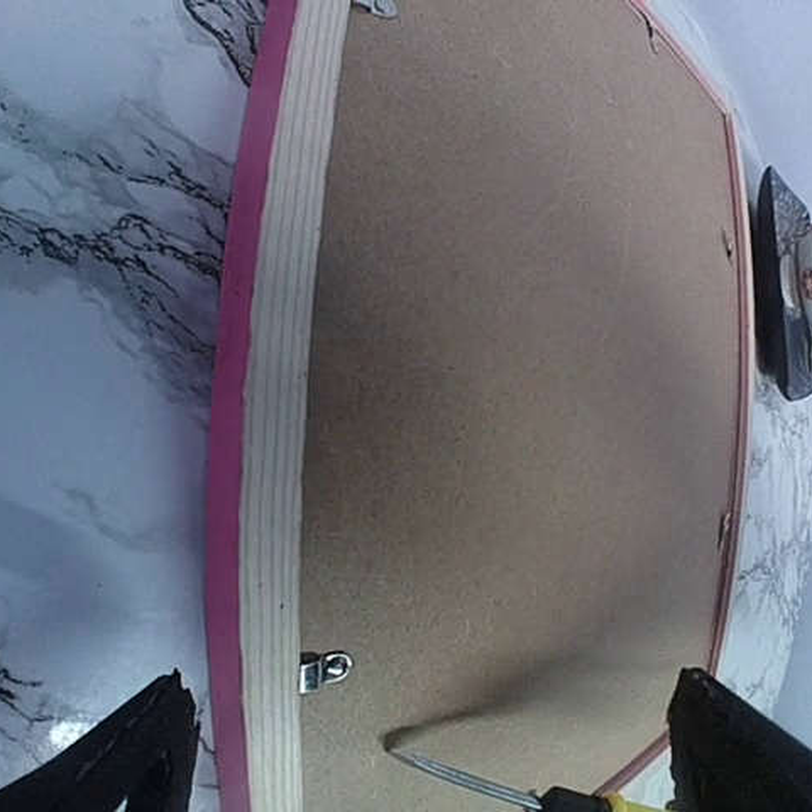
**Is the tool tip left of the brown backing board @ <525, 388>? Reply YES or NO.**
YES.

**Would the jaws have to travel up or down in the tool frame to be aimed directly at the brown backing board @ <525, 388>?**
Up.

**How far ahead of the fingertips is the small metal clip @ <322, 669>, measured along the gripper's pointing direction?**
2.8 centimeters.

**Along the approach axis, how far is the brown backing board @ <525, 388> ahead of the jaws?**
10.1 centimeters.

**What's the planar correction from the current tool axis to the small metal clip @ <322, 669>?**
2.6 centimeters to the left, then 2.1 centimeters down.

